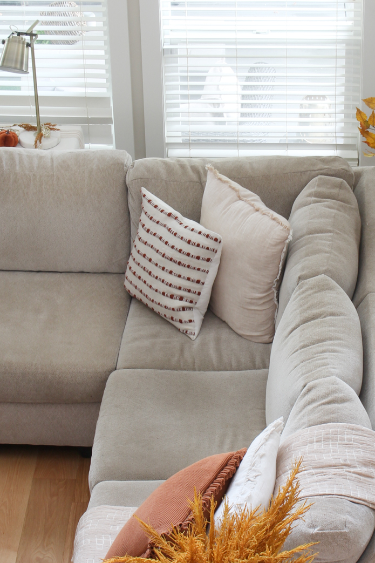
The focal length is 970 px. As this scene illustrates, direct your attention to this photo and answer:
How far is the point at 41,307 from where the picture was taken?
3369 mm

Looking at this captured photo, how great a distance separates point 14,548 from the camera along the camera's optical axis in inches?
116

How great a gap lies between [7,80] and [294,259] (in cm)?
180

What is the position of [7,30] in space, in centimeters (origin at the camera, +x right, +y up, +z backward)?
(-76, 106, -414)

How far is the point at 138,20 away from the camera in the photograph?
159 inches

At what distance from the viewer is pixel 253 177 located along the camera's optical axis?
3424mm

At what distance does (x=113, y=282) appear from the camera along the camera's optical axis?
350 cm

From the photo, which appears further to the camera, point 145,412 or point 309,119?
point 309,119

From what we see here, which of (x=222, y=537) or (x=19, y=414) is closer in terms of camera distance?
(x=222, y=537)

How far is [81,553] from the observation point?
93.4 inches

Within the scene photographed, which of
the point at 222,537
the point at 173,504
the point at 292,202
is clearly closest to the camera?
the point at 222,537

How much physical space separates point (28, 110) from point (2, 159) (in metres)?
0.77

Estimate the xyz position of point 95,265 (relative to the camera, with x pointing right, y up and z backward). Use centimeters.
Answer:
(-33, 6, -352)

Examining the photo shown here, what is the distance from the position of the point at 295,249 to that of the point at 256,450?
41.5 inches

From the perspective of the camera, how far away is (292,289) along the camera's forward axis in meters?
2.99

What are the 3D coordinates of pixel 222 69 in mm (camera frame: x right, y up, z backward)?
(147, 888, -4048)

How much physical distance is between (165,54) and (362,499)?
8.10 ft

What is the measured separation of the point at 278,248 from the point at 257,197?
0.23 metres

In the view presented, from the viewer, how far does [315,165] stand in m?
3.42

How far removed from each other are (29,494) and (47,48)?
6.35 ft

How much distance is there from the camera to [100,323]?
3289mm

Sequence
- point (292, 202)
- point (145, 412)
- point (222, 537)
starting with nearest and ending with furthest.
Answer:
point (222, 537) → point (145, 412) → point (292, 202)

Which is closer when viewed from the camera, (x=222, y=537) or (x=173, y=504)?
(x=222, y=537)
